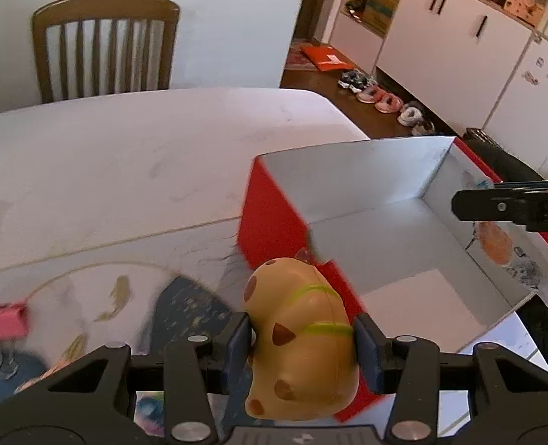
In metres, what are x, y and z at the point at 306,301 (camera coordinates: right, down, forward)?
(0.011, 0.027, 0.125)

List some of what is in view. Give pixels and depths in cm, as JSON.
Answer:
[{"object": "bench", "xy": [105, 158], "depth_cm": 43.6}, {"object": "box", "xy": [276, 218], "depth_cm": 30.0}, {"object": "toy", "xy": [301, 344], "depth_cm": 11.9}]

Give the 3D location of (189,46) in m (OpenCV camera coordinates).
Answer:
(-0.295, -0.594, 1.153)

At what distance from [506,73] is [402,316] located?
191.8 cm

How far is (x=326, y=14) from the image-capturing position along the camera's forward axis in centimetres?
280.2

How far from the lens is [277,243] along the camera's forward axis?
306 mm

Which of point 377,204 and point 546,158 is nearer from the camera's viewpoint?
point 377,204

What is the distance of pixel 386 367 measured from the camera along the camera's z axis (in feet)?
0.307

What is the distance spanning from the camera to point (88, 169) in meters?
0.417

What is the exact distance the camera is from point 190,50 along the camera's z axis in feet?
3.836

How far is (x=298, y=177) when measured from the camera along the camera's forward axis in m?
0.356

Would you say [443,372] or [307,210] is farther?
[307,210]

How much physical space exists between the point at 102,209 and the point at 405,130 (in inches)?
88.24

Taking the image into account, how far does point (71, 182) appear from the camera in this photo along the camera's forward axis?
0.398 m

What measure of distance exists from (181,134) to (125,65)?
0.766m

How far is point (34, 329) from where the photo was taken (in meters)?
0.272

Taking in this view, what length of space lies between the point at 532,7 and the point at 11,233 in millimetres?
2370

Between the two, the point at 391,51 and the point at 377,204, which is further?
the point at 391,51
